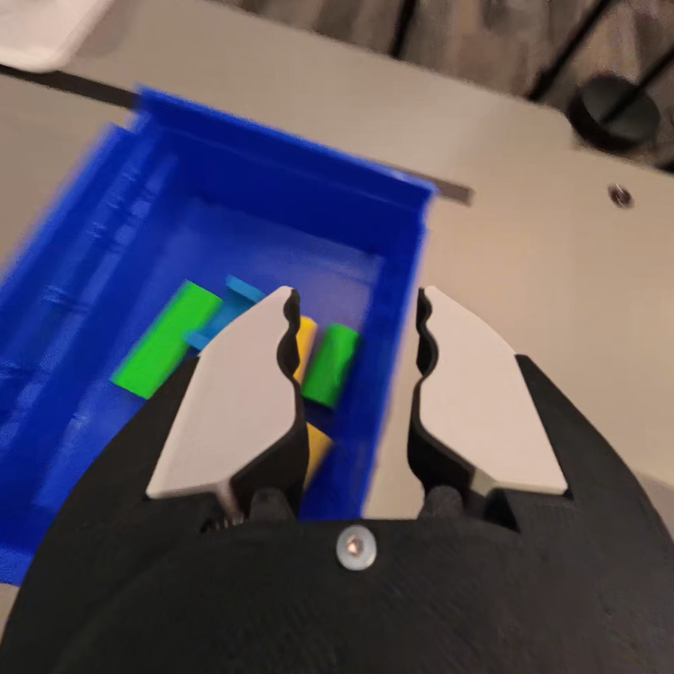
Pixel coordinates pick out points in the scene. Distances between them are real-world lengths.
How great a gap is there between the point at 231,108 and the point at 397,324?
12.12 inches

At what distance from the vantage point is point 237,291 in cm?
26.9

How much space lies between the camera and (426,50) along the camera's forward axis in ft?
4.43

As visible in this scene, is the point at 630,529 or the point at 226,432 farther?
the point at 226,432

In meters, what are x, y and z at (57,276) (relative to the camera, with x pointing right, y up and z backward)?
(-0.163, 0.038, -0.213)

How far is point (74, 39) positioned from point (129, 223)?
0.26m

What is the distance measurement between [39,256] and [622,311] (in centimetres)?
52.1

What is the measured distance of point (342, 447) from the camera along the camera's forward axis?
238mm

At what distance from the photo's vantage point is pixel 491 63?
4.493 ft

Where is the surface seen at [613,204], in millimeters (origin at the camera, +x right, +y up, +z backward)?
(360, 174, -402)

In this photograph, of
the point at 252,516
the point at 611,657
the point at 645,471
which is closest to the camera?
the point at 611,657

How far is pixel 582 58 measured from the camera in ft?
4.72

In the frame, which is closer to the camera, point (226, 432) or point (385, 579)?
point (385, 579)

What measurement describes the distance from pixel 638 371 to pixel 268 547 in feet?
1.49

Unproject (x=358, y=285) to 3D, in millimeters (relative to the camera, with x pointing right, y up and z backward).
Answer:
(22, 50, -312)

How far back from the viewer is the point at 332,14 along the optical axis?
1351 millimetres

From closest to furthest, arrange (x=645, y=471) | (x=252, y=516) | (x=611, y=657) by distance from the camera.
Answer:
(x=611, y=657), (x=252, y=516), (x=645, y=471)

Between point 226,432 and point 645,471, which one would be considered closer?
point 226,432

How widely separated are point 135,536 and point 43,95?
44.8 cm

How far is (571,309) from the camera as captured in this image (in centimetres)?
33.1

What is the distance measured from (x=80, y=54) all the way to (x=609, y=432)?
659 mm

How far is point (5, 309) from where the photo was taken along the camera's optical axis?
0.19 m

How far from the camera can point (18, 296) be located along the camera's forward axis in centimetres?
19.6
